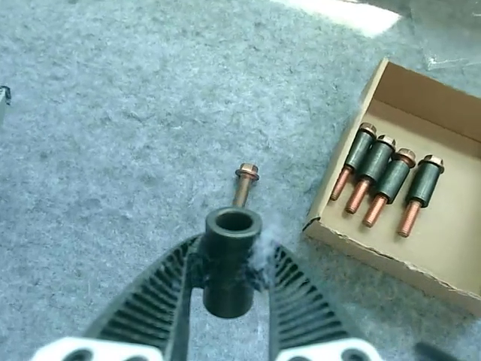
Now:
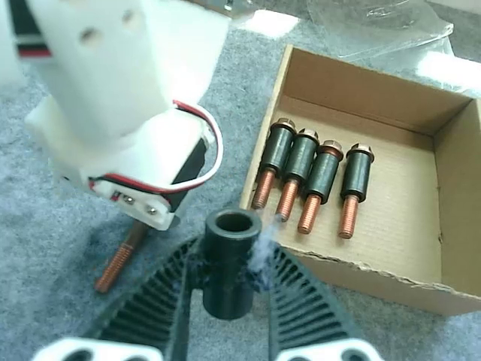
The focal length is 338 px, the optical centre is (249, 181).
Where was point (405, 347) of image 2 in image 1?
[434, 332]
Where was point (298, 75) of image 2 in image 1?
[388, 83]
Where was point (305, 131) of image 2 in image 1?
[384, 138]
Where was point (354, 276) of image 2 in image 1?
[403, 271]
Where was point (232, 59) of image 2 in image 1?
[328, 56]
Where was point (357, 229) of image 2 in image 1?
[414, 230]
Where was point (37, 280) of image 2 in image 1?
[164, 226]
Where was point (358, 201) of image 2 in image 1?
[420, 206]
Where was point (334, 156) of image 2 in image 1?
[406, 164]
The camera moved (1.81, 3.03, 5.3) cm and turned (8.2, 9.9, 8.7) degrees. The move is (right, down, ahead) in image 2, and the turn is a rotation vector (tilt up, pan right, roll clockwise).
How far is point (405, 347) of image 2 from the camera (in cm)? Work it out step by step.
Same point in image 1: (434, 332)
Lens distortion: small
Without the rotation = (434, 332) rotated by (-8.2, -9.9, -8.7) degrees = (397, 353)
Parallax in x = 397 - 405 = -8 px, too small to triangulate
Depth by eye: about 20.8 cm
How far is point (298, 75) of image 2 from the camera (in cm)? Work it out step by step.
Same point in image 1: (388, 83)
Lens distortion: small
Without the rotation = (388, 83) rotated by (-8.2, -9.9, -8.7) degrees = (309, 123)
Parallax in y = 123 - 75 = 48 px
Pixels from centre = 123 - 181 = -58 px
Depth = (focal length * move down - pixels from centre * move ahead) / parallax = (338 * 3.03 - (-58) * 5.3) / 48 = (1024.14 - (-307.4)) / 48 = 1331.54 / 48 = 27.7 cm
